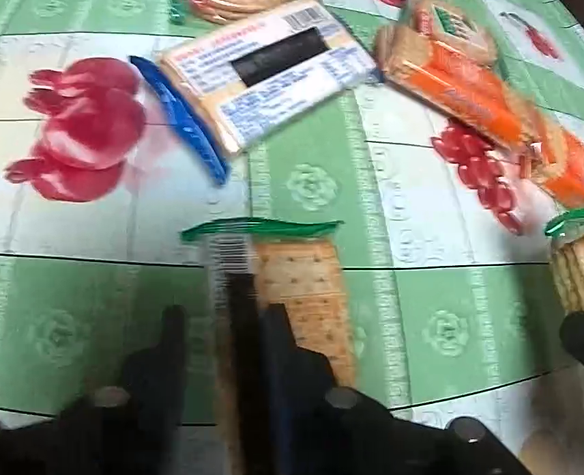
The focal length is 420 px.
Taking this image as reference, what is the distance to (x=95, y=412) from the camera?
0.229 feet

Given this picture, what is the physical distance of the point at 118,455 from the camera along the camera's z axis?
67mm

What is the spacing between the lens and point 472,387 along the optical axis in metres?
0.159

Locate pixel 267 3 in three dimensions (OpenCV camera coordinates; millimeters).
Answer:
(-10, -133, 214)

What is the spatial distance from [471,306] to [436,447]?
0.376ft

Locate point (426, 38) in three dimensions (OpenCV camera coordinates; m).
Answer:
(0.089, -0.121, 0.234)

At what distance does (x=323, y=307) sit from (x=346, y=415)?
7.0cm

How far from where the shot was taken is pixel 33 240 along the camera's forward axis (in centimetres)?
13.5

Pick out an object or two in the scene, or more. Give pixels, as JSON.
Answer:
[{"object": "green-edged cracker pack", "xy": [295, 303]}]

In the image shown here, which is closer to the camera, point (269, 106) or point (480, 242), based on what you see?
point (269, 106)

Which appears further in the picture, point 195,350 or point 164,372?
point 195,350

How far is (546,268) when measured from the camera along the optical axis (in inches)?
7.98

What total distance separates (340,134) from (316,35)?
5.2 centimetres

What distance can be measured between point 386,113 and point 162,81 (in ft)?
0.394

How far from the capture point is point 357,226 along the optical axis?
0.178 meters

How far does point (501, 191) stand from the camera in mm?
218

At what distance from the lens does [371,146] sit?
0.202m

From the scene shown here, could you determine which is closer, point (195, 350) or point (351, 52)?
point (195, 350)
